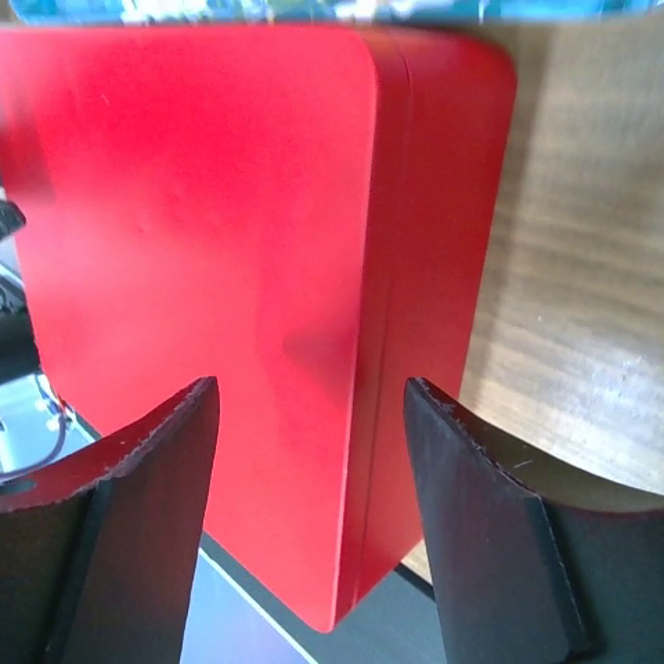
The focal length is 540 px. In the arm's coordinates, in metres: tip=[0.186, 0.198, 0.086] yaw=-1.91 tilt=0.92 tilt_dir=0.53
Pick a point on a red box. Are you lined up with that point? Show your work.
Red box: pixel (256, 204)
Going straight down, the gripper lands at: (336, 384)
Gap right in the picture ≈ -0.027 m
Gap up in the picture ≈ 0.050 m
Picture right, in the arm's axes = (cos(yaw), sin(yaw)) = (cos(-1.91), sin(-1.91)) = (-0.333, -0.943)
Picture up, in the arm's axes = (-sin(yaw), cos(yaw)) = (0.943, -0.333)
Move = gap right × picture right + gap up × picture up = -0.027 × (-0.333, -0.943) + 0.050 × (0.943, -0.333) = (0.056, 0.009) m
New position = tip + move = (0.186, 0.198) + (0.056, 0.009) = (0.242, 0.207) m
Length of the move = √(0.056² + 0.009²) = 0.057 m
Lined up (within 0.02 m)? 0.057 ≥ 0.02, so no
